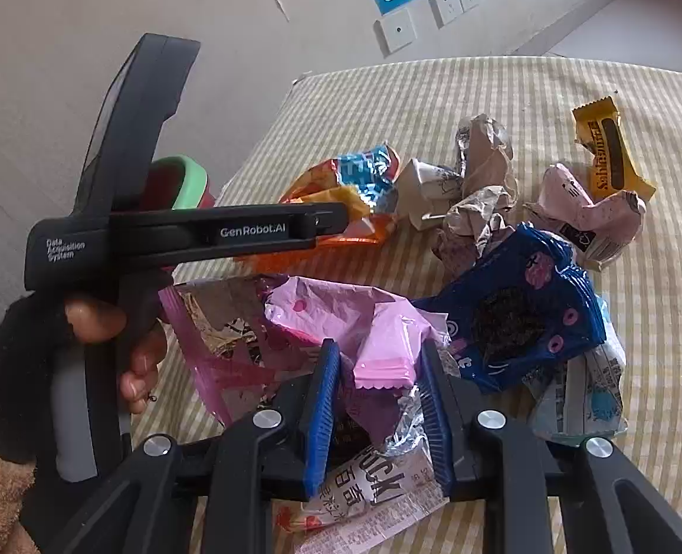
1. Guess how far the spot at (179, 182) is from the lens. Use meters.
0.414 meters
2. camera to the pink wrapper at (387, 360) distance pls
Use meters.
0.105 meters
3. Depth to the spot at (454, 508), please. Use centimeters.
14.9 centimeters
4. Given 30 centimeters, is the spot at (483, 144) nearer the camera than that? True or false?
true
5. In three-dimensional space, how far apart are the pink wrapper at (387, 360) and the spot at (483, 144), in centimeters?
12.7 centimeters
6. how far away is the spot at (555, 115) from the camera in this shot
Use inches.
9.4 inches
